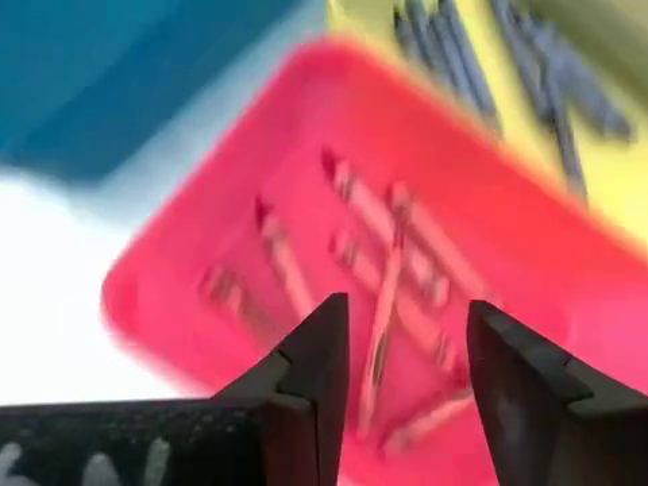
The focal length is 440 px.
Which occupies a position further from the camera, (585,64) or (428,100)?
(585,64)

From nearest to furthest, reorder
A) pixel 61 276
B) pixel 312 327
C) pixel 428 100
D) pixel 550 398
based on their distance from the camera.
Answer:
pixel 550 398 < pixel 312 327 < pixel 428 100 < pixel 61 276

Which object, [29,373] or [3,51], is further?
[3,51]

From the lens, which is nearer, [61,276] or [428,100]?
[428,100]

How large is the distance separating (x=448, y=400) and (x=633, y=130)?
0.174 meters

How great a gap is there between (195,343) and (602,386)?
16.3 cm

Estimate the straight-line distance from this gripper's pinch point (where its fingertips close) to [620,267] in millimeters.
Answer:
89

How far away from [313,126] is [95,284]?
4.52 inches

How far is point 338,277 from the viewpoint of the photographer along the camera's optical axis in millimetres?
203

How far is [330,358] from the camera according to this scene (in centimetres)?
7.4

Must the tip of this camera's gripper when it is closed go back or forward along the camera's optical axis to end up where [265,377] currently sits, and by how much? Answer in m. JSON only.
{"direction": "back", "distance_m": 0.040}

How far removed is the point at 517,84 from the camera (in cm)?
22.6

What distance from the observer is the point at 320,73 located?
6.65 inches

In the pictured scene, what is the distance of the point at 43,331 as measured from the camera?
0.588 feet

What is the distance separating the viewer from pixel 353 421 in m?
0.190

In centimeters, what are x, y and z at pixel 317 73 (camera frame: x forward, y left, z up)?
(16.9, 0.2, 6.5)

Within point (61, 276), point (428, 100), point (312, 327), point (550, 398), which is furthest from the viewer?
point (61, 276)

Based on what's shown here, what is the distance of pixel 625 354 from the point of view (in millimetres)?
158

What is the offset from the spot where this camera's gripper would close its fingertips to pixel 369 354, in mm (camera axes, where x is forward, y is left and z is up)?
(87, 2, -31)

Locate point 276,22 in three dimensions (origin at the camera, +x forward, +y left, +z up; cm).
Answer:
(22.8, 2.4, 11.3)

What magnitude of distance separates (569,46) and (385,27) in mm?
102

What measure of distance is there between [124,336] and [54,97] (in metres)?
0.136

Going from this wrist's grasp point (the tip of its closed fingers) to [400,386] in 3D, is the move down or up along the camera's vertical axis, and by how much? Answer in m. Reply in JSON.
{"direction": "down", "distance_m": 0.045}

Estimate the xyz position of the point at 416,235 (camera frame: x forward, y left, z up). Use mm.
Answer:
(206, -44, 4)

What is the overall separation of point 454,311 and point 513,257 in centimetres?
3.7

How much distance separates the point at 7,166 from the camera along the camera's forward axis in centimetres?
20.3

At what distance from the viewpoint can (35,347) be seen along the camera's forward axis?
177 millimetres
